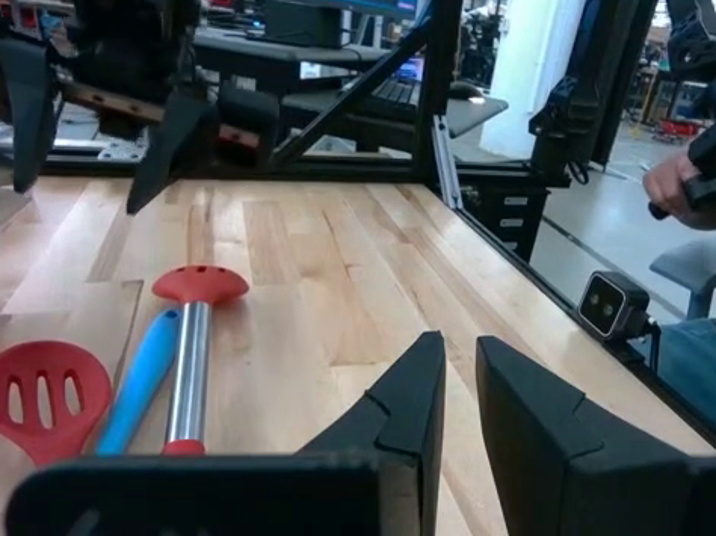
Operator: Euclidean distance, fingertips → the metal shaft?
Robot: 0.206 m
